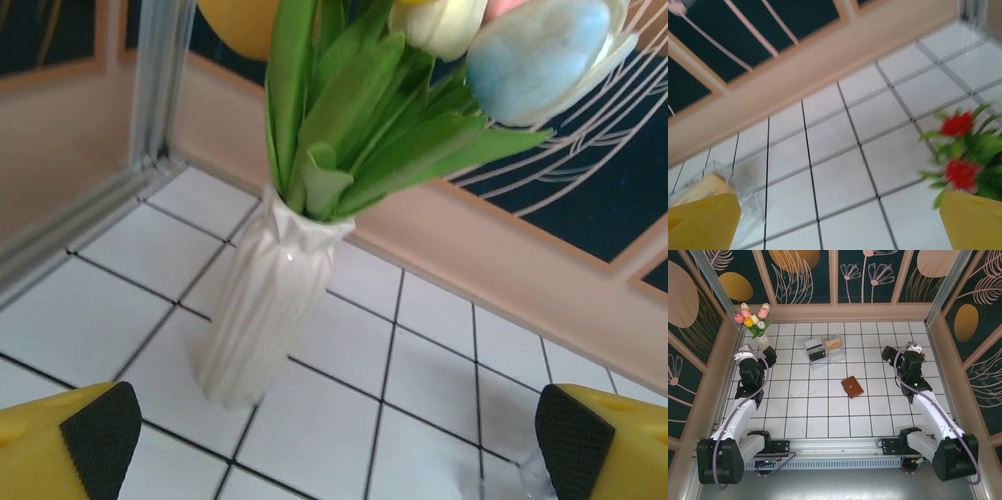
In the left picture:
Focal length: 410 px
I need to line up with the vase at (266, 302). How far sideways?
The side-to-side move that centers the gripper on the vase at (266, 302) is 3.9 centimeters to the left.
How far is the vase at (266, 302) in front of your fingers, counting only the direction they point?
To be level with the vase at (266, 302), the gripper must still advance 12.5 centimeters.
